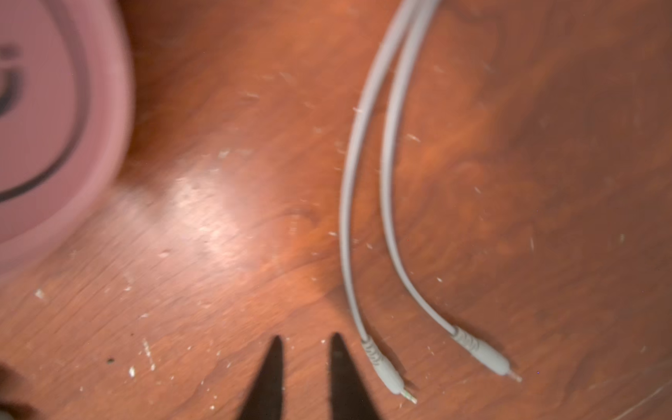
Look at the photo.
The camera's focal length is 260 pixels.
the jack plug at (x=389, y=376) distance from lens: 14.1 centimeters
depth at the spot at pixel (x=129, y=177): 9.9 centimeters
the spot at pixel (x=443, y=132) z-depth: 10.9 centimeters
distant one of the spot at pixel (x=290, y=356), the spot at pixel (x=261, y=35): the spot at pixel (x=290, y=356)
